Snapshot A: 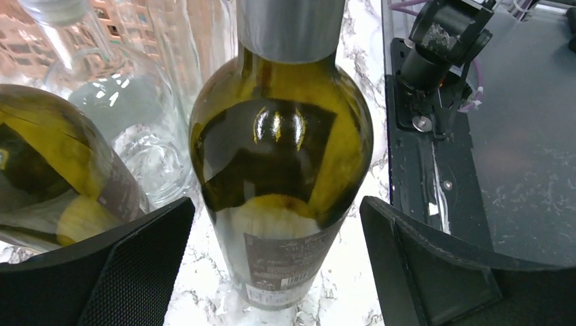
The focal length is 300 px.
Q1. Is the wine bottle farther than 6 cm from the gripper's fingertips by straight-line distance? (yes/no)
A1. Yes

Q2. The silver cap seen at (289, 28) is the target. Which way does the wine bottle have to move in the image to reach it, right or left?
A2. Right

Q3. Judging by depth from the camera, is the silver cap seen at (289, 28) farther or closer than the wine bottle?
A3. Closer

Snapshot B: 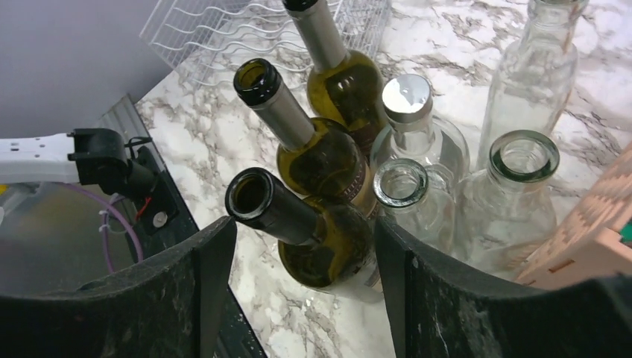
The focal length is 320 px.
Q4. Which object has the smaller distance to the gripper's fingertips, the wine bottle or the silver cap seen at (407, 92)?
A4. The silver cap

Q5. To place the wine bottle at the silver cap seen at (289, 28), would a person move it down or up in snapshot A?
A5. Up

